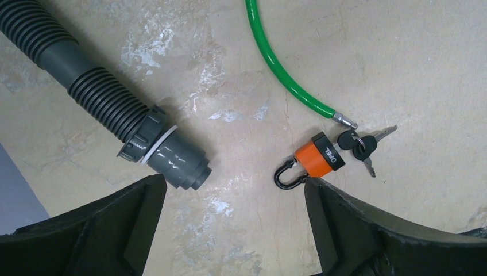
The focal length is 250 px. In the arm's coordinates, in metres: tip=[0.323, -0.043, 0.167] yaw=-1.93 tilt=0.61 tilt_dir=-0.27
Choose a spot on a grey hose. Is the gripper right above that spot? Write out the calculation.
Grey hose: at (115, 109)
Going straight down, the gripper lands at: (247, 130)
Offset right in the picture: about -0.130 m
Offset up in the picture: about 0.029 m
Picture right, in the arm's axes = (cos(yaw), sin(yaw)) = (cos(-1.93), sin(-1.93)) = (-0.352, -0.936)
Picture up, in the arm's axes = (-sin(yaw), cos(yaw)) = (0.936, -0.352)
Move = offset right * picture right + offset up * picture up = -0.130 * (-0.352, -0.936) + 0.029 * (0.936, -0.352) = (0.073, 0.111) m
Goal = tip + move = (0.323, -0.043) + (0.073, 0.111) = (0.396, 0.068) m
Length of the move = sqrt(0.073^2 + 0.111^2) = 0.133 m
Lined up (within 0.02 m)? 0.133 >= 0.02, so no
